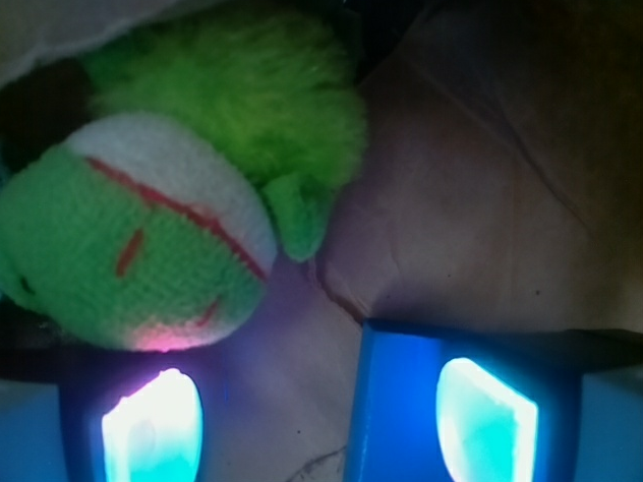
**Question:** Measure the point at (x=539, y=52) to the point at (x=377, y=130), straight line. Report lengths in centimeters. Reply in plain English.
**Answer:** The distance of the point at (x=539, y=52) from the point at (x=377, y=130) is about 5.3 centimeters.

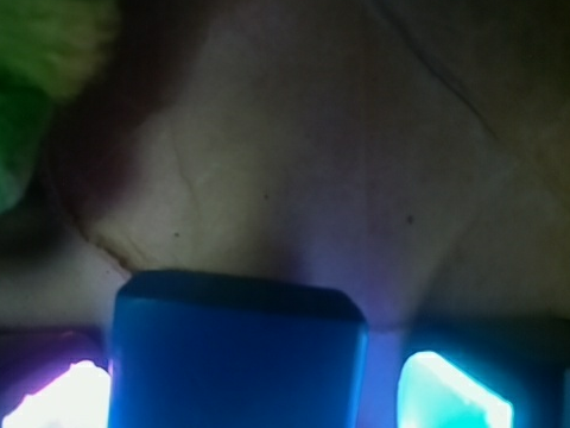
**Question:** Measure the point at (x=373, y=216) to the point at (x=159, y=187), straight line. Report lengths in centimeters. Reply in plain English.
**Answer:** The distance of the point at (x=373, y=216) from the point at (x=159, y=187) is about 4.2 centimeters.

